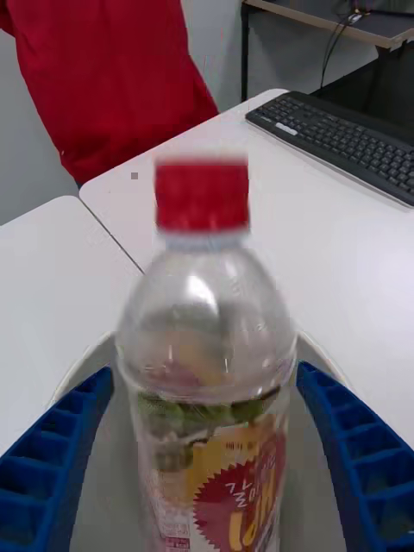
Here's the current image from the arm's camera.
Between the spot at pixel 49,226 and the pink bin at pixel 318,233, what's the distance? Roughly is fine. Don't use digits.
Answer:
not visible
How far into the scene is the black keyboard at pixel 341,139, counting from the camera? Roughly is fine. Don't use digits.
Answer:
seventy centimetres
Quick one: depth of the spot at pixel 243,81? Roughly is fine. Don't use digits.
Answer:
one hundred eighty-nine centimetres
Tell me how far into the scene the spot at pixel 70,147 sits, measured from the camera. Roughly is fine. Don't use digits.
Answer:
seventy-eight centimetres
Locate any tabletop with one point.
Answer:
346,251
